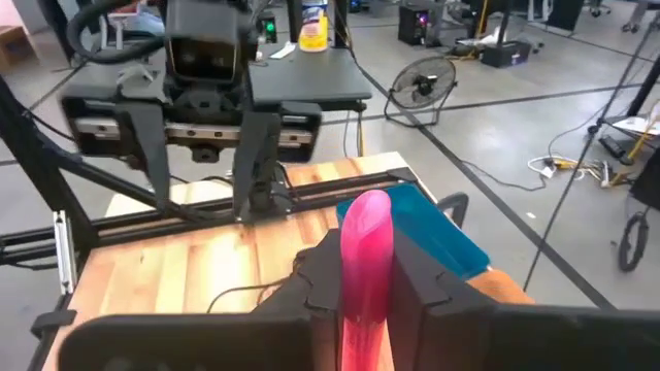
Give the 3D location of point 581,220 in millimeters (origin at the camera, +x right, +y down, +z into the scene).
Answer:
(1527, 194, 1976)

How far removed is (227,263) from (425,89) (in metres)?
2.67

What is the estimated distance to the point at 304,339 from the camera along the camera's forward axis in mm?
35

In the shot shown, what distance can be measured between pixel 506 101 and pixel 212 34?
3819 mm

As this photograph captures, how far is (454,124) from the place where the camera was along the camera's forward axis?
9.954 feet

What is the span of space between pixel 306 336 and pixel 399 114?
3.34 m

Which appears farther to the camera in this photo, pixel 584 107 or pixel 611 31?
pixel 611 31

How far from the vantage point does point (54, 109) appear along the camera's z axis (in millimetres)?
3255

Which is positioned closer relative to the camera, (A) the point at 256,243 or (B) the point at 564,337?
(B) the point at 564,337

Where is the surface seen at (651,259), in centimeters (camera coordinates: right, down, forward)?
(169.0, 37.2, 171.8)

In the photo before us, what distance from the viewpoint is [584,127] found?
2924mm

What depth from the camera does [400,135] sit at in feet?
9.46

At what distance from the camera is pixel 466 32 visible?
5054 millimetres

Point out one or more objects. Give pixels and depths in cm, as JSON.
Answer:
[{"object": "pink marker", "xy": [367, 232], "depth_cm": 8.1}]

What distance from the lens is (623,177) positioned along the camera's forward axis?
224.5 centimetres

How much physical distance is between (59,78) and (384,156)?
4.56 m

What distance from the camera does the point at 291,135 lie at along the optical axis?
0.28 m

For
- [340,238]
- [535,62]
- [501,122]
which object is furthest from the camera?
[535,62]
